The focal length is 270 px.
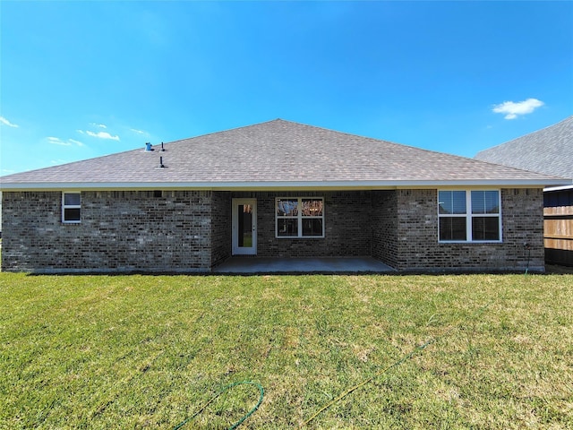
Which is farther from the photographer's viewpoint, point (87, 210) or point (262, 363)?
point (87, 210)

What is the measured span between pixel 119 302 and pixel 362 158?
854 centimetres

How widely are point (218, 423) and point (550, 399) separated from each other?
10.3 ft

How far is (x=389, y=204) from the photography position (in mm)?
9258

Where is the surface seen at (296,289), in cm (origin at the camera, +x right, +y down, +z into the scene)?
(24, 174, 642)

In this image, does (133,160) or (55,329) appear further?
(133,160)

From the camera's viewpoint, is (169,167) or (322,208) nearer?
(169,167)

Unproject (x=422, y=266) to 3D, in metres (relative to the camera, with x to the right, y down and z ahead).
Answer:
(4.17, 1.58, 8.46)

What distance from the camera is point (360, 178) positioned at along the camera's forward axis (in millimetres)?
8281

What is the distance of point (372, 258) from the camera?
1071 cm

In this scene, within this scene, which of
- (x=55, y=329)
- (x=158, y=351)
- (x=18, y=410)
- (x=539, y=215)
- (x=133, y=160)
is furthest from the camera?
(x=133, y=160)

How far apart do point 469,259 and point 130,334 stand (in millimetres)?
9138

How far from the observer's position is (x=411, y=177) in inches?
324

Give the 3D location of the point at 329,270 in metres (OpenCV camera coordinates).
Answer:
(1.34, 1.74, 8.68)

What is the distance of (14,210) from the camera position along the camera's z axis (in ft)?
28.6

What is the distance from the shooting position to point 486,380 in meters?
2.93

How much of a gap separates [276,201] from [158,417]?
9196 millimetres

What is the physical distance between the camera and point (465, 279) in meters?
7.37

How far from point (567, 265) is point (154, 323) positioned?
12.8 meters

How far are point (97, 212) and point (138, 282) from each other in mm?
3102

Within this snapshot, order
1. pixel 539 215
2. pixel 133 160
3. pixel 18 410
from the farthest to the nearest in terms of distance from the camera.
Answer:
1. pixel 133 160
2. pixel 539 215
3. pixel 18 410

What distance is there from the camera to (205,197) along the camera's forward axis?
852 centimetres

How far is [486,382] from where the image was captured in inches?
114
